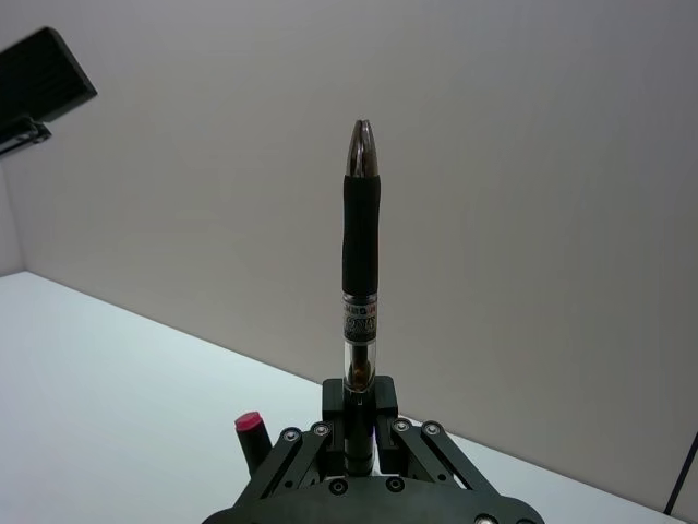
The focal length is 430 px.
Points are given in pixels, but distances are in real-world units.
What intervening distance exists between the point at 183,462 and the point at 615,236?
1.362 feet

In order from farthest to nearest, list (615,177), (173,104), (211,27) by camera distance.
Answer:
(173,104) → (211,27) → (615,177)

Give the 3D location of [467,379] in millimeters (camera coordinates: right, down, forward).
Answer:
(121, 116, 425)

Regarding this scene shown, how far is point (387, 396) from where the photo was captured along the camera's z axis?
145 millimetres

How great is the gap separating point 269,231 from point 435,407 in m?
0.26

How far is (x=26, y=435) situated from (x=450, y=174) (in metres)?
0.47

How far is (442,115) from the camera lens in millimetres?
363

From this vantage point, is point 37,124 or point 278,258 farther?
point 278,258

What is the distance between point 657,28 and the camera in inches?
11.01

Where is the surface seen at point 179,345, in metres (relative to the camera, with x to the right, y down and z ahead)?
(-0.214, 0.107, 0.550)

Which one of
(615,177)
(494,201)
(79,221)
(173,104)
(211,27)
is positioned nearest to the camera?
(615,177)

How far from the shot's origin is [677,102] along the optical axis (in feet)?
0.94

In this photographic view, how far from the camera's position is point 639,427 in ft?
1.18

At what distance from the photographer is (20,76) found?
0.398 feet

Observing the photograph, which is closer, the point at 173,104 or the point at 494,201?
the point at 494,201

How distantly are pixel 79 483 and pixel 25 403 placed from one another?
0.458 ft

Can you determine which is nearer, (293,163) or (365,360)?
(365,360)

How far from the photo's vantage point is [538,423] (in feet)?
1.32

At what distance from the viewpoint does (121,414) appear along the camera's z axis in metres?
0.44

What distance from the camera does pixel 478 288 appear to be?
392mm

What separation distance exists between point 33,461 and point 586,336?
0.50m

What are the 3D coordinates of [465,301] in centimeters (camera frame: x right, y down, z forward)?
(11.2, 3.7, 40.2)

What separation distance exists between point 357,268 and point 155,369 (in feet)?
1.50
